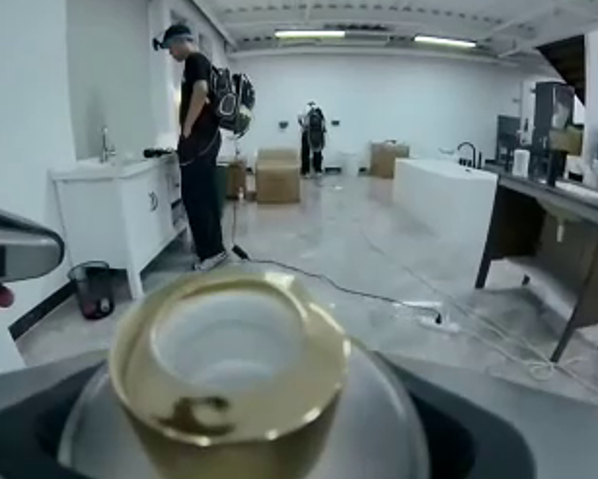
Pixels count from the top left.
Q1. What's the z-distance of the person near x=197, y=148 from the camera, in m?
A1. 1.69

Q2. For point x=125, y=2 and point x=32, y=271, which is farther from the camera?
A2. point x=125, y=2

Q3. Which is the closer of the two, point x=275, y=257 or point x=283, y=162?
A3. point x=275, y=257

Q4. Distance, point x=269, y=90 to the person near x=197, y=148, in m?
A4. 4.38

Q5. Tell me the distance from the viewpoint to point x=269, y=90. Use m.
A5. 5.36

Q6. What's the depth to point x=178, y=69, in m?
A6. 3.12

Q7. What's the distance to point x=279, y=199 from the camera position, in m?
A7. 3.96

